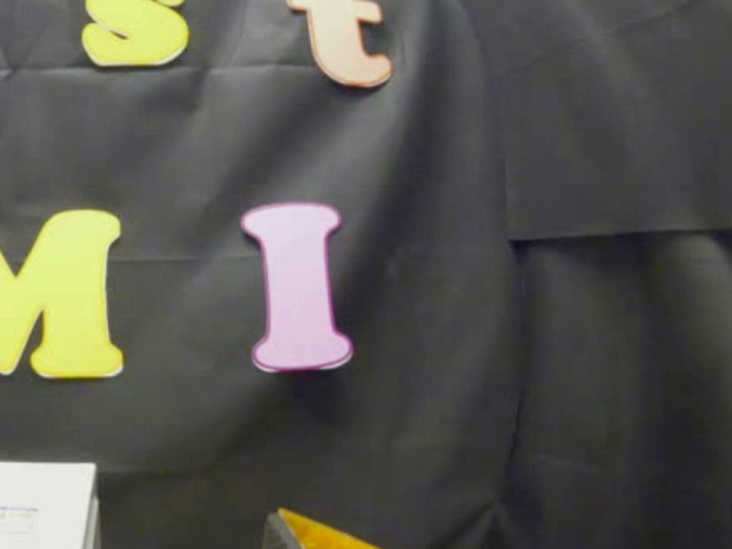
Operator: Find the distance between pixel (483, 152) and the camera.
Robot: Maybe 1.067 m.
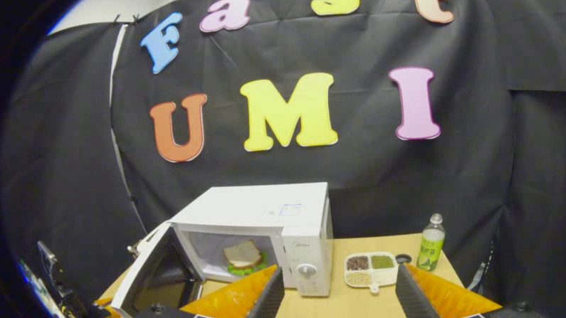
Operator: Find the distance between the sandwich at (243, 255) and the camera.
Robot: Maybe 0.611 m.
